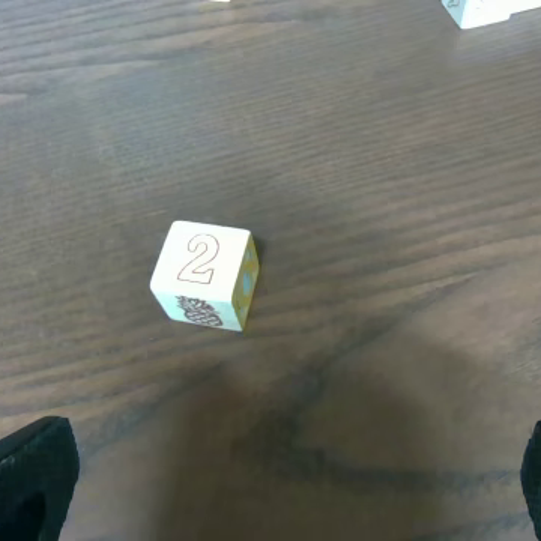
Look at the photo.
<question>Give me the side offset to the block seen at [206, 269], measured from the fingertips. (in metres) Number only. Use signs: + is right.</question>
<answer>-0.031</answer>
<question>if the hand moves 0.2 meters straight ahead, does it still fall short of the block seen at [206, 269]
Return a boolean.</question>
<answer>False</answer>
